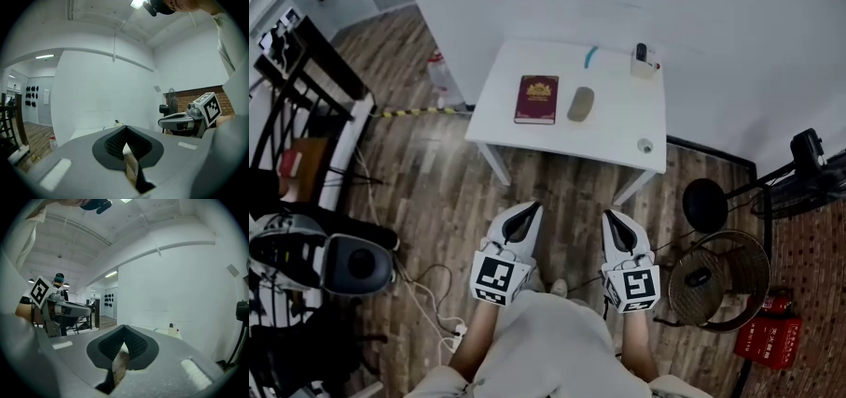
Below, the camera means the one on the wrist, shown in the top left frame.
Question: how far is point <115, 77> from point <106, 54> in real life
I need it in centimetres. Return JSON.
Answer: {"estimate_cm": 50.6}

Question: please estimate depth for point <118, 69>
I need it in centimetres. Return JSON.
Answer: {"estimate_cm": 106.3}

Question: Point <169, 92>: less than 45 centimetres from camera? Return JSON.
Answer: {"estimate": false}

